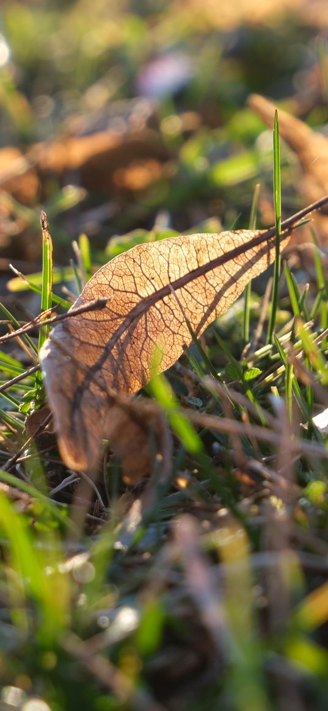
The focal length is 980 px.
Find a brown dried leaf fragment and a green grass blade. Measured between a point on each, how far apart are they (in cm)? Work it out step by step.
Brown dried leaf fragment: at (140, 328), depth ~ 18.1 cm
Green grass blade: at (278, 227), depth ~ 18.6 cm
Offset across the image ~ 3.3 cm
Depth offset = 18.6 - 18.1 = 0.5 cm
Total distance = sqrt(offset across the image**2 + depth offset**2) = sqrt(3.3**2 + 0.5**2) = 3.3 cm
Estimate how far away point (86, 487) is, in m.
0.18
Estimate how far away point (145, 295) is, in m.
0.18
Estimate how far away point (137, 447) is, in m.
0.17
